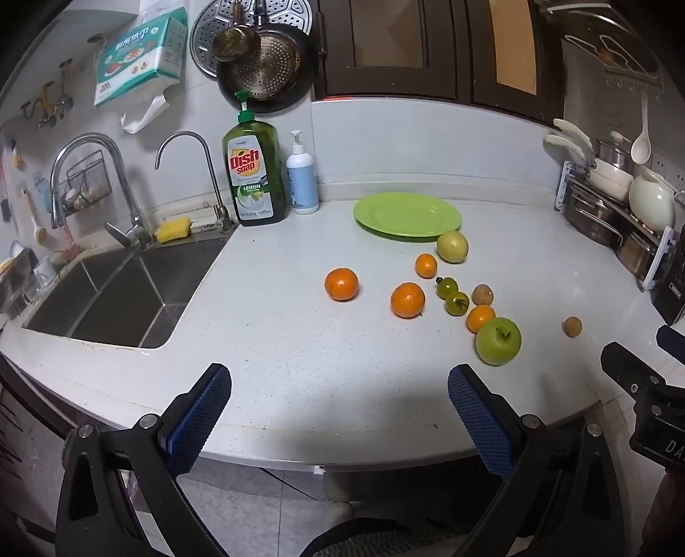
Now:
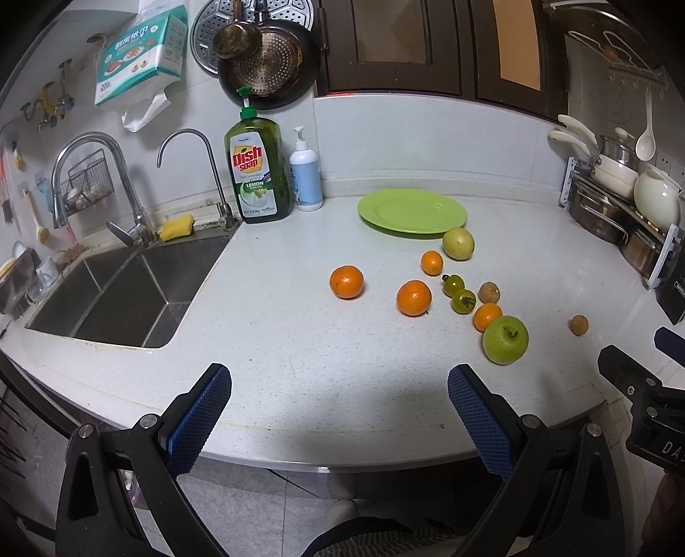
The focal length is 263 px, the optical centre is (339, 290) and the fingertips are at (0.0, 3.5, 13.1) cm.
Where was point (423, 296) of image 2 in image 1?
[417, 298]
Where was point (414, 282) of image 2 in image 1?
[408, 285]
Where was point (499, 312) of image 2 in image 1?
[493, 314]
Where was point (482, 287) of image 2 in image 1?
[475, 289]
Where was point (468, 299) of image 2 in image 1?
[461, 301]
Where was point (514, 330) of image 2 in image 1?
[507, 332]
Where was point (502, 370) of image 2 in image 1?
[495, 371]
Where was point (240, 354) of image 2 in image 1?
[237, 354]
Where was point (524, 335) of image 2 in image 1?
[517, 336]
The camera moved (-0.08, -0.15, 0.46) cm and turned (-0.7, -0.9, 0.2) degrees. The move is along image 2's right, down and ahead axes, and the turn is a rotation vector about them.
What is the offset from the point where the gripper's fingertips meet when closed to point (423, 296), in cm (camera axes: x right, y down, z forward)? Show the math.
Same point in image 1: (417, 298)
Lens distortion: small
Without the rotation = (417, 298) rotated by (0.7, 0.9, -0.2) degrees = (422, 295)
Parallax in x = 422 − 423 = -1 px, too small to triangulate
Estimated depth ≈ 28.1 cm
Right of the camera ≈ 9.3 cm
Down from the camera ≈ 0.6 cm
Offset = (right, down, depth) − fingertips = (9.3, 0.6, 28.1) − (0.0, 3.5, 13.1) = (9.3, -2.9, 15.0) cm
Would the fingertips close on that exact spot? no
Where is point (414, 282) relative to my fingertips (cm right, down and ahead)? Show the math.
Same point in image 1: (408, 285)
Lens distortion: small
Without the rotation = (408, 285) rotated by (0.7, 0.9, -0.2) degrees = (412, 282)
Parallax in x = 412 − 414 = -2 px, too small to triangulate
Estimated depth ≈ 29.0 cm
Right of the camera ≈ 8.5 cm
Down from the camera ≈ -0.9 cm
Offset = (right, down, depth) − fingertips = (8.5, -0.9, 29.0) − (0.0, 3.5, 13.1) = (8.5, -4.4, 15.9) cm
Would the fingertips close on that exact spot? no
